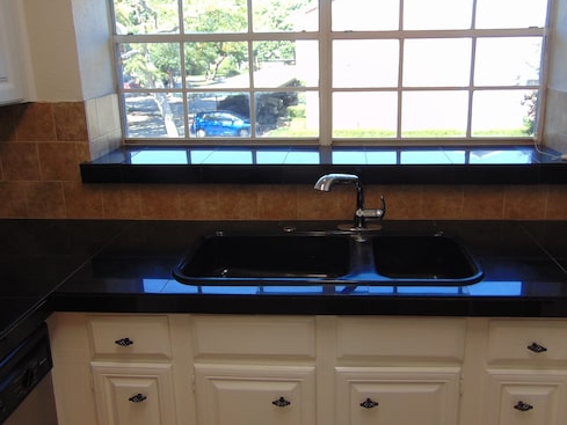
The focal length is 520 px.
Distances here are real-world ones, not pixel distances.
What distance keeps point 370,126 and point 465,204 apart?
0.49m

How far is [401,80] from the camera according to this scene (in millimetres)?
1979

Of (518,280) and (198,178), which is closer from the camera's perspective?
(518,280)

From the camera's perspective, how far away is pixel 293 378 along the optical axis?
148 cm

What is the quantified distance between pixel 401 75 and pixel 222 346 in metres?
1.21

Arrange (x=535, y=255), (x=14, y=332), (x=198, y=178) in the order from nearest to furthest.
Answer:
(x=14, y=332)
(x=535, y=255)
(x=198, y=178)

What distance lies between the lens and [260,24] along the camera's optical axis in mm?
1993

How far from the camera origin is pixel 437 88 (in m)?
1.97

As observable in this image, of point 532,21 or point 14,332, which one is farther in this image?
point 532,21

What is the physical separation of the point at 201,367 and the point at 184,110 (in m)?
1.06

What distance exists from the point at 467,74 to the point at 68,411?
1775 millimetres

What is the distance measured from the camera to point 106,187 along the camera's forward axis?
193cm

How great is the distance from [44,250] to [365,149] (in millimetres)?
1182

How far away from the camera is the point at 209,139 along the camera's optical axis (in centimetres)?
214

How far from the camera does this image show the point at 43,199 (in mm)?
1956

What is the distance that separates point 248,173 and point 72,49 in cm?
74

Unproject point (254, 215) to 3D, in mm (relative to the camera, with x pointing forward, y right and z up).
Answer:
(1918, -105, -12)

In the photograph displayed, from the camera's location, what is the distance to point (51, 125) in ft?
6.15

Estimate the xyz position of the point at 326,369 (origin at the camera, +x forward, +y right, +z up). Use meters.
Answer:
(1.48, 0.12, -0.44)

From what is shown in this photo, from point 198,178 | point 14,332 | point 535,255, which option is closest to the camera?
point 14,332

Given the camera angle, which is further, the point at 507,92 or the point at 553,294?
the point at 507,92

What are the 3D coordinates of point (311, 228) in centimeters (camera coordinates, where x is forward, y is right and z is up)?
(183, 10, -6)

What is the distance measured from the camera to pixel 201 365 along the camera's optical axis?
1500 millimetres
